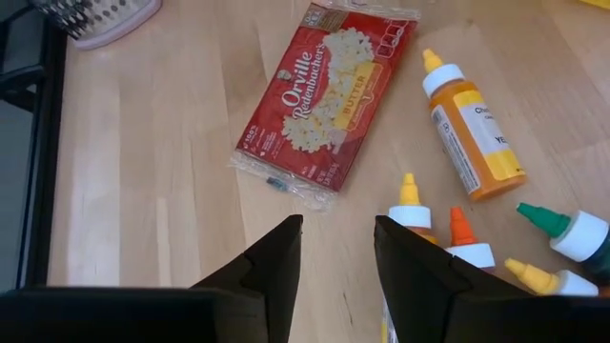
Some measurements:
Work out which of the green-capped bottle near x=572, y=229 and the red popcorn packet near x=324, y=100 is closer to the camera.
=> The green-capped bottle
Looking at this photo, is the surface at x=325, y=231 or the surface at x=455, y=123 farther from where the picture was taken?
=> The surface at x=325, y=231
What is the distance between the camera and the orange-yellow bottle near x=473, y=138 in m?
=> 0.196 m
distance from camera to the surface at x=271, y=264 in m?
=> 0.068 m
Which is nearest the camera out of the surface at x=267, y=115 and the surface at x=434, y=312?
=> The surface at x=434, y=312
The surface at x=84, y=151 is how far from the camera in m?
=> 0.365 m
Depth estimate for the surface at x=416, y=85, please. Measure in m.
=> 0.254 m
